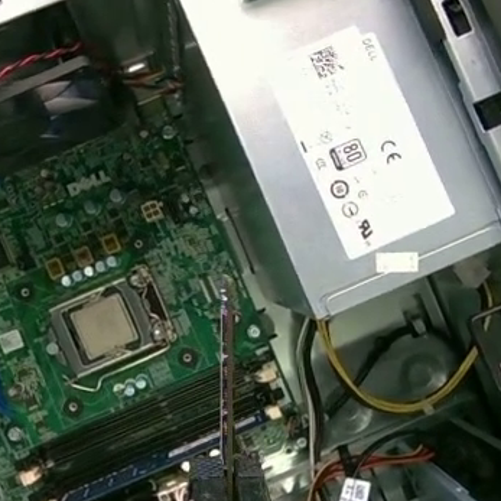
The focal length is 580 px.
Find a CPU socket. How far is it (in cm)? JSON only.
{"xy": [113, 327], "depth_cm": 34.1}
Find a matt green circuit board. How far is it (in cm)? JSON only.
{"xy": [55, 290], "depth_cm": 34.7}
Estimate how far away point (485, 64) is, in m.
0.199
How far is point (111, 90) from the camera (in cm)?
25.8
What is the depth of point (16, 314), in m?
0.347
